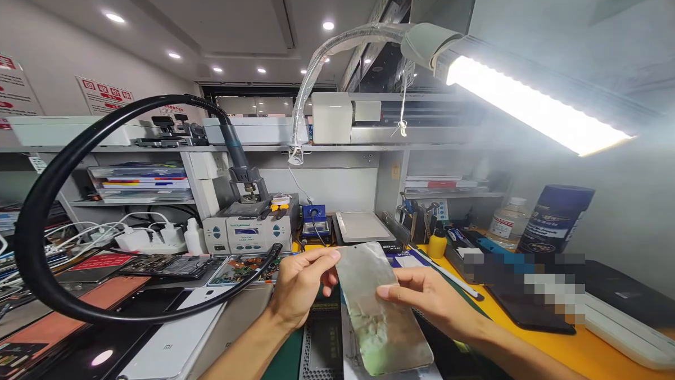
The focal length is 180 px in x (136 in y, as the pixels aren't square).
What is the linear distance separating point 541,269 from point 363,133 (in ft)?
1.740

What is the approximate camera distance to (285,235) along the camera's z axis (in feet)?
1.398

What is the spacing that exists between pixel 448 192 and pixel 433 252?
0.223 metres

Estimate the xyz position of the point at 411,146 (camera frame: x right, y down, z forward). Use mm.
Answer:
(183, -145, 447)

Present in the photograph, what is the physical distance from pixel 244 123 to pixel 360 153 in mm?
372

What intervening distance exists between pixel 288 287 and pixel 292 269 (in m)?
0.027

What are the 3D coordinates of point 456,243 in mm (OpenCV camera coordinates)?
(309, 184, 486)

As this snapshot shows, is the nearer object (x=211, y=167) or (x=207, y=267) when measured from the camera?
(x=207, y=267)

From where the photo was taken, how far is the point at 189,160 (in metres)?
0.415

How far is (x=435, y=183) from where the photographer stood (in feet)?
1.602

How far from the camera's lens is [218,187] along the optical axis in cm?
55.4

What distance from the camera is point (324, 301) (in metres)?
0.322

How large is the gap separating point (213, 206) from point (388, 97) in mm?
594

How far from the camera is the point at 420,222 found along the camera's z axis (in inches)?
19.36

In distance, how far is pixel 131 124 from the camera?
16.09 inches

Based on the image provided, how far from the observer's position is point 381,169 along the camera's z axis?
64.8 centimetres

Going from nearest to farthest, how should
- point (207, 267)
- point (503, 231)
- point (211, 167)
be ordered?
1. point (207, 267)
2. point (211, 167)
3. point (503, 231)

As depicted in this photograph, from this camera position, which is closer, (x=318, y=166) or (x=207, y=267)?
(x=207, y=267)

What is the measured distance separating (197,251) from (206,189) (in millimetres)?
203

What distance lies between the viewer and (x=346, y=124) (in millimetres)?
393

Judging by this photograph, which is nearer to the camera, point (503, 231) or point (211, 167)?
point (211, 167)

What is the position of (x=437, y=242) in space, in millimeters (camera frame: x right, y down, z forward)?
(240, 166, 448)

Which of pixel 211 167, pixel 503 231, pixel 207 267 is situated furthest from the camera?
pixel 503 231
